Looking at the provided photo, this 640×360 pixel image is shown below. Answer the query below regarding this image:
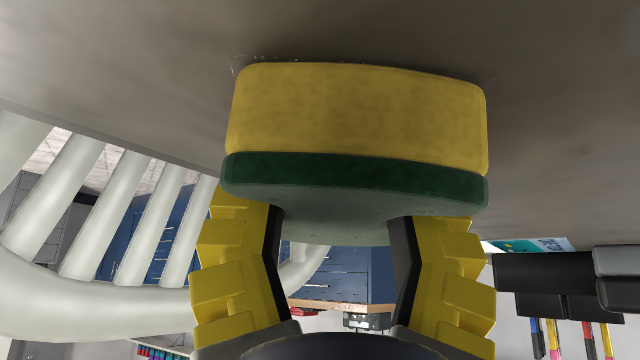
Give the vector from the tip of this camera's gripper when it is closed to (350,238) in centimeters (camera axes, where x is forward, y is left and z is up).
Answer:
(1.5, -0.6, -1.9)

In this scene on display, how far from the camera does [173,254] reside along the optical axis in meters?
0.405

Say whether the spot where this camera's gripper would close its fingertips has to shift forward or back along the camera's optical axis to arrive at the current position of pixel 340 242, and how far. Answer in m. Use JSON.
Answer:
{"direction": "forward", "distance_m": 0.028}

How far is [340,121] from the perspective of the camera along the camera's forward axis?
0.076 meters

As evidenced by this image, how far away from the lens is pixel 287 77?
8.0 cm

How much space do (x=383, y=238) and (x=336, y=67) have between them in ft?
0.275

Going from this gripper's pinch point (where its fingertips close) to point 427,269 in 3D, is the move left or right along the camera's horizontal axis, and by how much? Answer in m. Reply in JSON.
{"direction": "right", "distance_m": 0.021}

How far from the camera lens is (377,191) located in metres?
0.073

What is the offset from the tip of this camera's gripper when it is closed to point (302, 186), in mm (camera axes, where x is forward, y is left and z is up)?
(-49, 10, 3)

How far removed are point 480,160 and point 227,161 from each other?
0.058m

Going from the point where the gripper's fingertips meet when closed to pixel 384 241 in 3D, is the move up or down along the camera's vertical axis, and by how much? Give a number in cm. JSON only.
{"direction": "down", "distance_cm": 2.2}

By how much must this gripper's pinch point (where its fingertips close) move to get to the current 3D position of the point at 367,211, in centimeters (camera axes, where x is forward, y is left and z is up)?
(-3.1, -0.7, -0.4)

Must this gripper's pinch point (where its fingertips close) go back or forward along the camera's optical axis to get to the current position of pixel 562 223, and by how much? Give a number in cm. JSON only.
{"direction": "forward", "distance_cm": 13.3}

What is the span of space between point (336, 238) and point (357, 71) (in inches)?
3.00

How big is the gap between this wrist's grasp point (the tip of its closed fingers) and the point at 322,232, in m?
0.016

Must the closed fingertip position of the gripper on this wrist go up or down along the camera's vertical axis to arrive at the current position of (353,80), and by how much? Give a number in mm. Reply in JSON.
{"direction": "up", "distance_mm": 28}

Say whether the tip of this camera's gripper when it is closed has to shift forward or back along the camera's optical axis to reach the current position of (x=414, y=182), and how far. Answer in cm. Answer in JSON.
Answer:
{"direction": "back", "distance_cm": 4.9}

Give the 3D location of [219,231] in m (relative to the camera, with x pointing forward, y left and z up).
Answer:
(0.091, 0.027, -0.014)

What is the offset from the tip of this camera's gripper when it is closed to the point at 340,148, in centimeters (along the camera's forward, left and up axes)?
(-4.7, 0.2, 1.2)

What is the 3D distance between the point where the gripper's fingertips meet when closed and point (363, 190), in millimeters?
49
